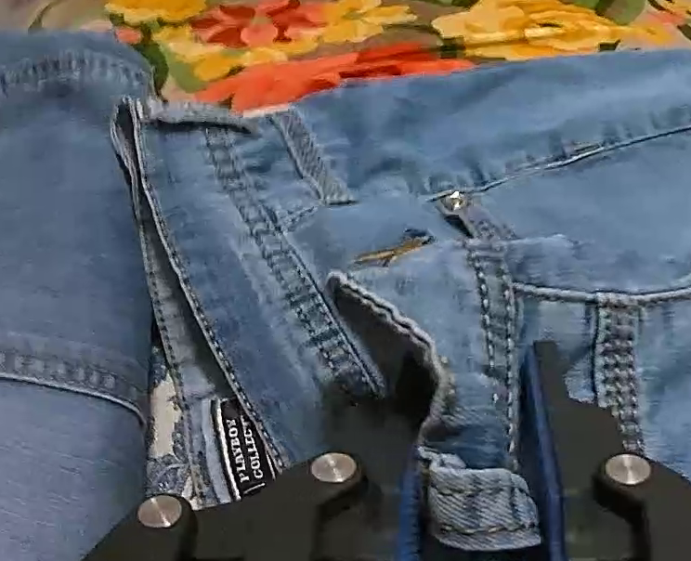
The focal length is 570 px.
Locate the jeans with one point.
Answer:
(682, 247)

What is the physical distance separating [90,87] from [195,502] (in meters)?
0.155

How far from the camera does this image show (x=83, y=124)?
199 mm

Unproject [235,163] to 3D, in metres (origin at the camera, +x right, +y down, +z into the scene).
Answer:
(-0.040, -0.040, 0.198)

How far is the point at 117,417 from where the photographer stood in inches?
5.84

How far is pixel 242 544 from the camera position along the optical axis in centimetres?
7.2

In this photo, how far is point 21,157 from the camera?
0.186 metres

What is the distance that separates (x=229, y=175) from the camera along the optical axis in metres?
0.194

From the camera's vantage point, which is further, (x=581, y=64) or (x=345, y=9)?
(x=345, y=9)

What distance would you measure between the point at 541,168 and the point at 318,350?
0.104m

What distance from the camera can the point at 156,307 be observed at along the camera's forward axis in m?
0.183

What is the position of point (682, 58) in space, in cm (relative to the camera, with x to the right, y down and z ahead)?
(16.0, -10.8, 22.8)

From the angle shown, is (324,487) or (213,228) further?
(213,228)

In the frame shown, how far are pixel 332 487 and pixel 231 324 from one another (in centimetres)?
9.4

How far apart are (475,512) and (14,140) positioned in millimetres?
202

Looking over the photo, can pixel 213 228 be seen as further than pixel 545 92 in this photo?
No

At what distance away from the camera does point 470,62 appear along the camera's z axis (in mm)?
742

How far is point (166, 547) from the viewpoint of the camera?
67 mm
